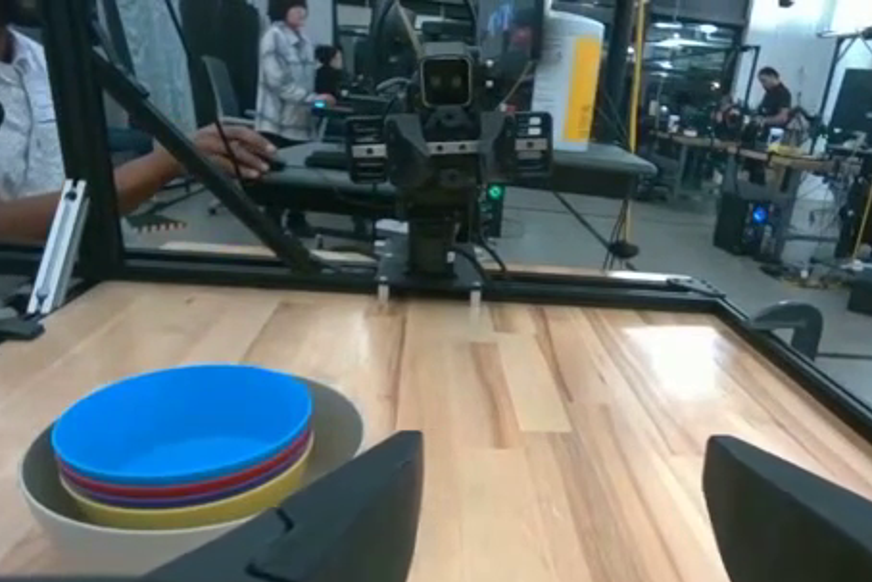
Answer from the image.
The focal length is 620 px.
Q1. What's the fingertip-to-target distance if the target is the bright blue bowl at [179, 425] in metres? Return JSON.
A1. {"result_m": 0.31}

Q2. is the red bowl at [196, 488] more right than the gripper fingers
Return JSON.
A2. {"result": false}

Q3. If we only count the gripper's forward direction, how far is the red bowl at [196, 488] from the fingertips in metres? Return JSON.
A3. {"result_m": 0.13}

